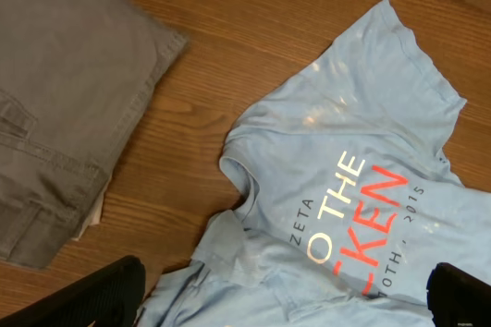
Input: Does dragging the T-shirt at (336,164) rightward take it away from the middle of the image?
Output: yes
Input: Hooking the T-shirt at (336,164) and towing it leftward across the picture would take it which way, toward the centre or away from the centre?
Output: toward the centre
